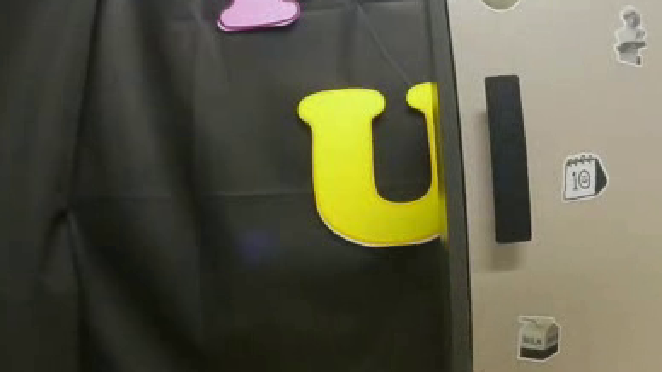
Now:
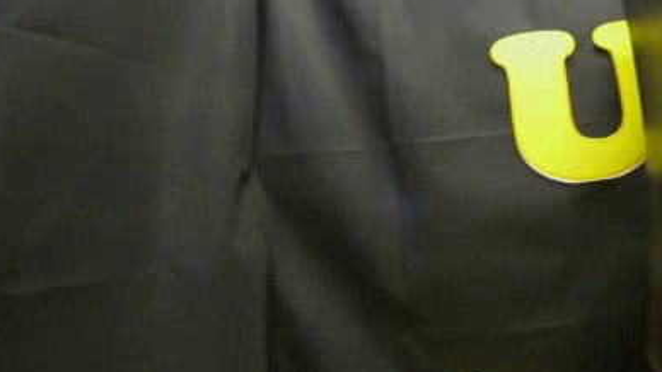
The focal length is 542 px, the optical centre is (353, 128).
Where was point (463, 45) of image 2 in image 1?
[273, 99]
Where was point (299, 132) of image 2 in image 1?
[114, 175]
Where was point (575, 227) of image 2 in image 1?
[372, 291]
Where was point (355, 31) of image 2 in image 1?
[172, 79]
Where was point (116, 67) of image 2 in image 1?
out of view
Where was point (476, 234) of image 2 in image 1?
[275, 288]
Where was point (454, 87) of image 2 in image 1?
[260, 142]
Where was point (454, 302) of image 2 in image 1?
[255, 353]
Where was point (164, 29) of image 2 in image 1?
out of view
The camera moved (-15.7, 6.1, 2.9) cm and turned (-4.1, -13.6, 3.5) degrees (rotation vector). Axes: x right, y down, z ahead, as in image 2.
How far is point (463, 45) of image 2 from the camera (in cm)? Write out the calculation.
Match in image 1: (273, 99)
Lens distortion: too large to triangulate
Estimated depth ≈ 130.9 cm
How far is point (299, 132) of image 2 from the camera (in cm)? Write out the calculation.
Match in image 1: (114, 175)
Lens distortion: too large to triangulate
Estimated depth ≈ 149.2 cm
